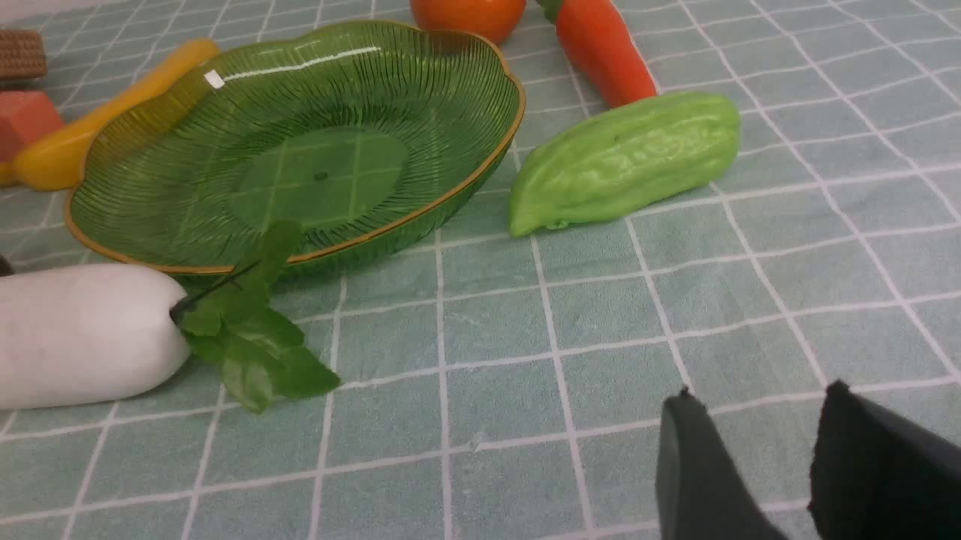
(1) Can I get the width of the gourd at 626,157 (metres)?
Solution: Roughly 0.049 m.
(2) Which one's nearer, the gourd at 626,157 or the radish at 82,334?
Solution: The radish is closest.
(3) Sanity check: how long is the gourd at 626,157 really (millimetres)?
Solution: It's about 120 mm long.
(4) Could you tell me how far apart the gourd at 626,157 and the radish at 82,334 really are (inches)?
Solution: Straight line: 9.3 in.
